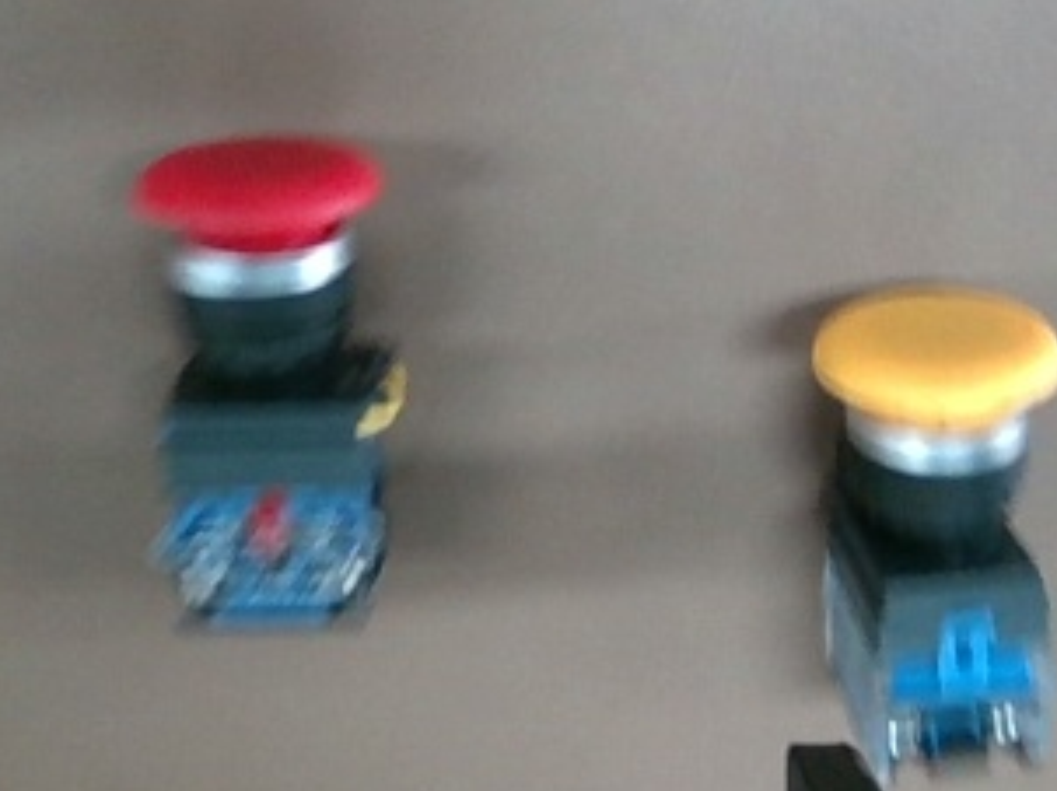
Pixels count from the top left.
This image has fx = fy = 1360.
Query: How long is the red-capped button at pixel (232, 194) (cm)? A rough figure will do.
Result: I'd guess 4 centimetres.
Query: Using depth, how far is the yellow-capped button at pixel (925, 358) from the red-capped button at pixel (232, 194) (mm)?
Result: About 112 millimetres apart.
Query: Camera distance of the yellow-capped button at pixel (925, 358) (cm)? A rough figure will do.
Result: 22 centimetres or so.
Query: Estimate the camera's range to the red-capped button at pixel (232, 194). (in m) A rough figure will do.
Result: About 0.21 metres from the camera.
